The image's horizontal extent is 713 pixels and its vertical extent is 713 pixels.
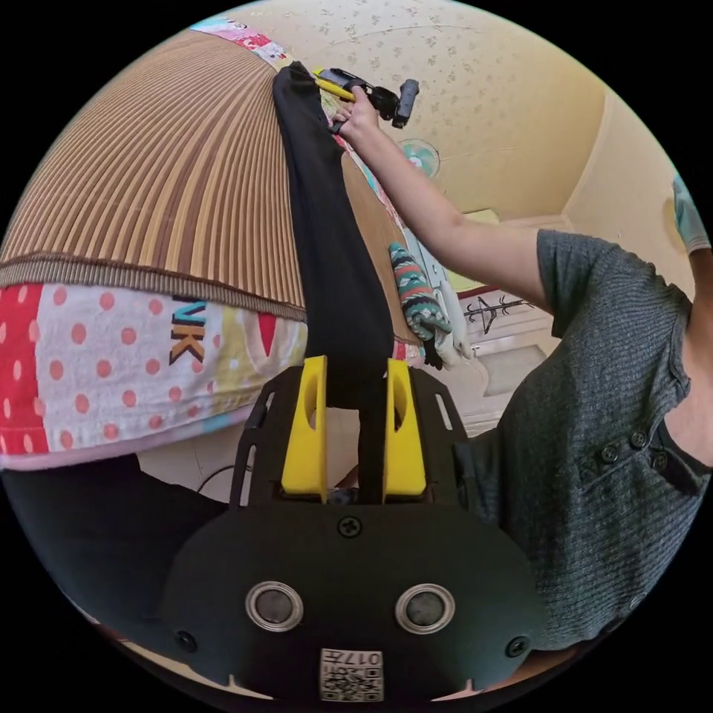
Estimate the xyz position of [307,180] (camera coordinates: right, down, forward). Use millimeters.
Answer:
(-87, -313, 271)

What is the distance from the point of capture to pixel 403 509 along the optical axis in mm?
49

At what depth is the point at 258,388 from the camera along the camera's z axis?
0.203 m

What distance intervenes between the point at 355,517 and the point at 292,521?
1.7cm

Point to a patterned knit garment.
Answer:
[416,297]

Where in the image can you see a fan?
[419, 156]

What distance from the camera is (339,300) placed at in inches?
11.64

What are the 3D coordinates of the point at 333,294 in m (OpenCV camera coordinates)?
(-0.035, -0.098, 0.286)

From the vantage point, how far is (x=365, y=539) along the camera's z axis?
1.68 inches

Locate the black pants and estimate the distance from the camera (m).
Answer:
(327, 245), 0.288 m

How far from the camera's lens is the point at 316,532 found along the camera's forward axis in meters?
0.044

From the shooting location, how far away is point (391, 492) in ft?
0.199

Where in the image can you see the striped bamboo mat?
(148, 163)

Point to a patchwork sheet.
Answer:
(111,356)

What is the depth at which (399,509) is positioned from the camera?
49mm

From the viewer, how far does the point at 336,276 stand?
0.296 metres
